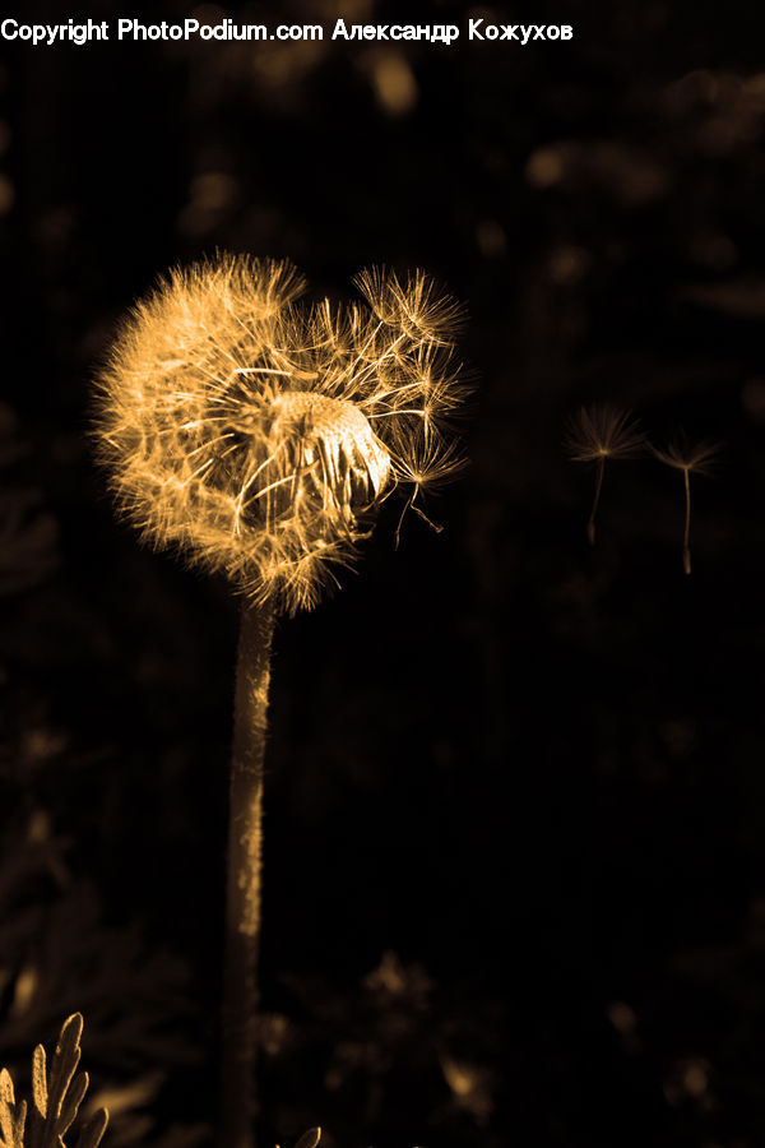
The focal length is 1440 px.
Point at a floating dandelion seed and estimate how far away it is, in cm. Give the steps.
Position in the image: (602, 444)
Opposite edges: (590, 545), (607, 403)
Size in the image = sqrt((607 - 590)**2 + (545 - 403)**2) = 143 px
Actual size ~ 1.7 cm
Distance from the camera = focal length * actual size / size in the image = 1440 * 1.7 / 143 = 17.1 cm
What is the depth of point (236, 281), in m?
0.163
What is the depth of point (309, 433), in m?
0.142
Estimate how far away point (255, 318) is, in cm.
15.8
